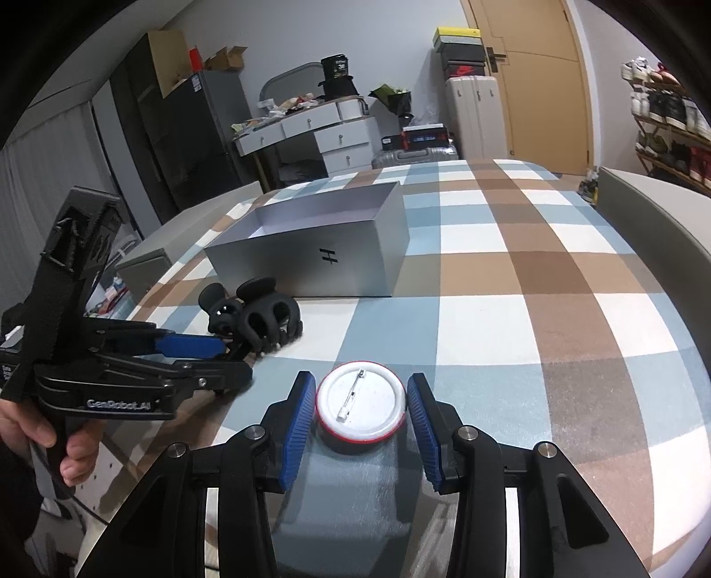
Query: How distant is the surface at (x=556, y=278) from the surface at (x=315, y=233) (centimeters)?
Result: About 19.4 cm
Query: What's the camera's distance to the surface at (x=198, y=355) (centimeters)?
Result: About 18.6 cm
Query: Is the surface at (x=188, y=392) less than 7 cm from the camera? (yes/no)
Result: No
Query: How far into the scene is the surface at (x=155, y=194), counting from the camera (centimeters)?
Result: About 201.5 cm
